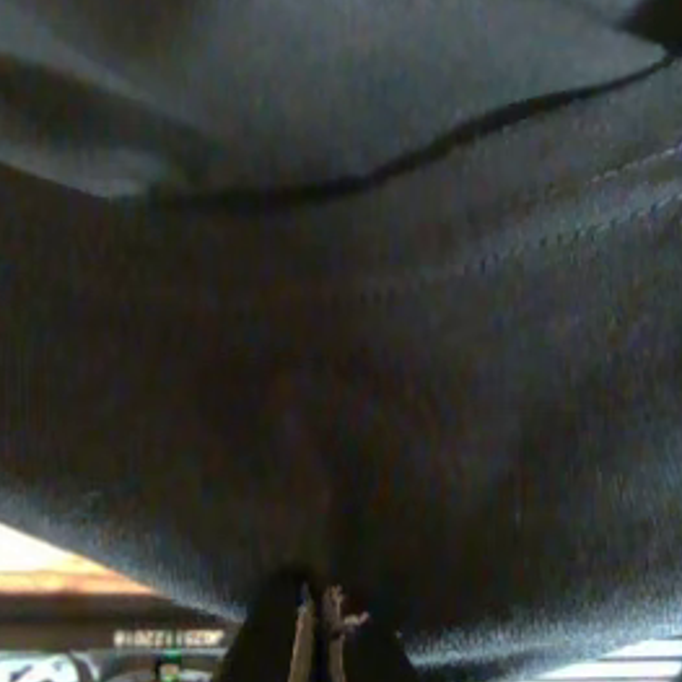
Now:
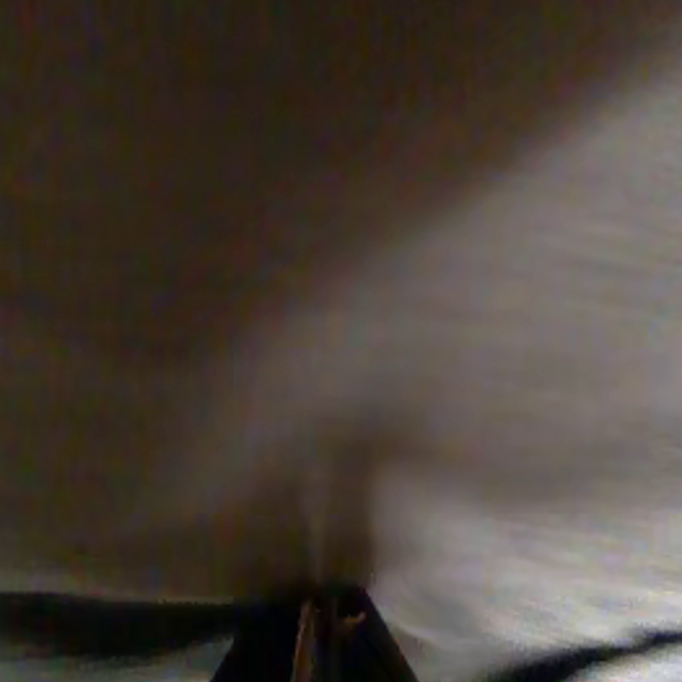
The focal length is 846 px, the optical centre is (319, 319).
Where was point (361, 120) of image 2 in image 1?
out of view
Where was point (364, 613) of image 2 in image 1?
on the gripper
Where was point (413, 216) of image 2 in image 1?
out of view
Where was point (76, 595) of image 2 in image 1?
[101, 86]
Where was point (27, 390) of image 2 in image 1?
out of view
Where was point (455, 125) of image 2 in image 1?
out of view
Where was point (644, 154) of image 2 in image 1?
out of view
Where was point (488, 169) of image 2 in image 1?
out of view
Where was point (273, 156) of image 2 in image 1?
out of view
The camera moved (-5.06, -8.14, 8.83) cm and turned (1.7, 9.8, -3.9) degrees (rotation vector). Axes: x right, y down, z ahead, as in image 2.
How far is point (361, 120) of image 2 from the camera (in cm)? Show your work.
Same point in image 1: out of view, so can't triangulate
Depth ~ 6.1 cm
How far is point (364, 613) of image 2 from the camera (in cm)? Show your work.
Same point in image 1: it moves with the camera, so can't triangulate
Depth ~ 8.2 cm
